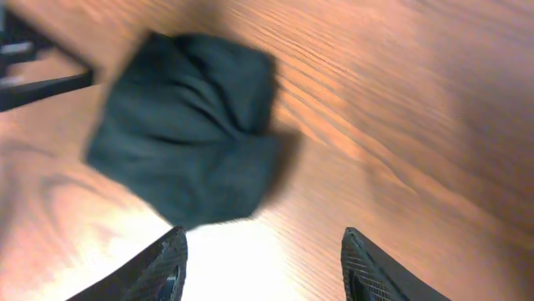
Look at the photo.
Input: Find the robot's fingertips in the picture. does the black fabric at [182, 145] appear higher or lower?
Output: higher
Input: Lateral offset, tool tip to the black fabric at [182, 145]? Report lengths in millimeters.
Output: left 82 millimeters
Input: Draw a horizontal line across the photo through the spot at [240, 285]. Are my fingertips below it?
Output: no
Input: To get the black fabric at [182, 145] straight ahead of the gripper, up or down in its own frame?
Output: down
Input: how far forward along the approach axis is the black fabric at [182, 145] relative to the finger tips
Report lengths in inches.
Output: around 6.7 inches
